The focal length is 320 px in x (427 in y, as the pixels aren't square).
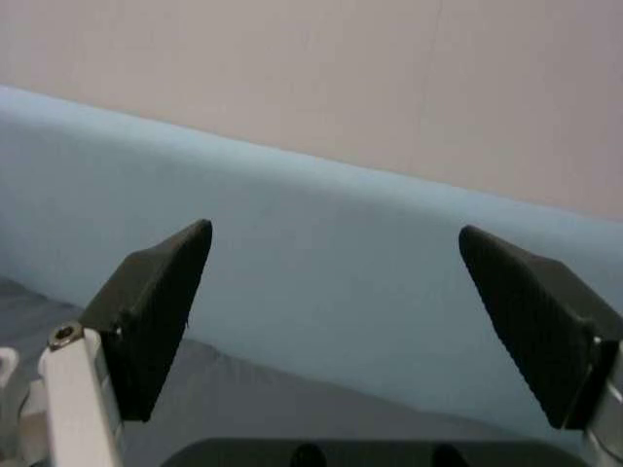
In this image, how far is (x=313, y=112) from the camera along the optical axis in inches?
27.53

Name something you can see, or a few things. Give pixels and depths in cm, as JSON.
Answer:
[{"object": "pale blue backrest", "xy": [321, 264], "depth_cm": 69.8}]

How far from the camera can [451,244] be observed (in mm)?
636

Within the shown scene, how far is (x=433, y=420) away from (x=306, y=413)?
27.6 cm

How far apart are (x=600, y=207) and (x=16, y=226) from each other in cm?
137.3

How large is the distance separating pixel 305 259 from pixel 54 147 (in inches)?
23.89

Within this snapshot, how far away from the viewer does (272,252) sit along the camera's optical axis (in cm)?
70.9

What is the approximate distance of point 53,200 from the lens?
2.502 feet

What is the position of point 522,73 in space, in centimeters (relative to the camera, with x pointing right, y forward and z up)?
(42.5, 62.4, 24.2)

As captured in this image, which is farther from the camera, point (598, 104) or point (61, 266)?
point (61, 266)

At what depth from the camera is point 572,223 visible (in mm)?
620

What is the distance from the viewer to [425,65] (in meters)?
0.645

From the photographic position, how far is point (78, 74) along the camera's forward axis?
75.4cm

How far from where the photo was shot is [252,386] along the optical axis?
628 mm

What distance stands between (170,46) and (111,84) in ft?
0.571

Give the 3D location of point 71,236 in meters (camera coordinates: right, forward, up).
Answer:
(-0.600, 0.785, -0.003)
